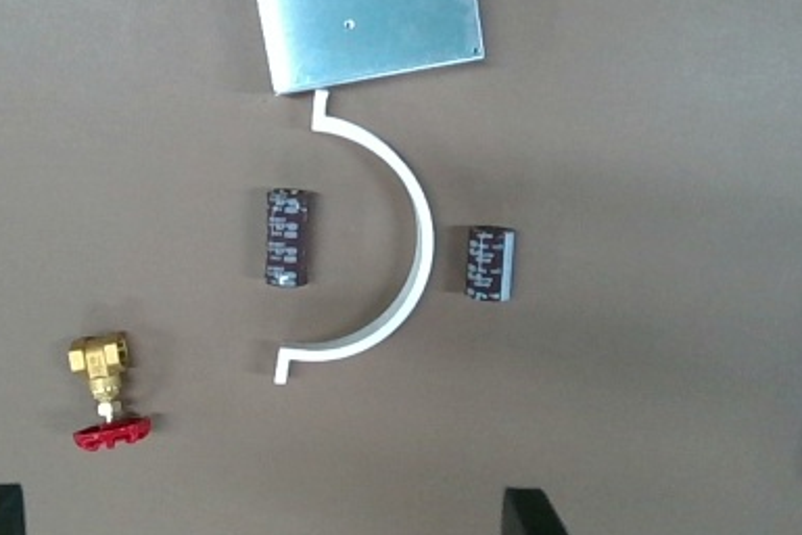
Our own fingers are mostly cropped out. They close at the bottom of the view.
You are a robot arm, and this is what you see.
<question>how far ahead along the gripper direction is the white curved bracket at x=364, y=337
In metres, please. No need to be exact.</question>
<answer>Still 0.38 m.</answer>
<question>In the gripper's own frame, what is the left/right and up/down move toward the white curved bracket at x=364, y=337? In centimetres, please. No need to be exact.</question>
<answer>It's 4 cm right and 5 cm down.</answer>
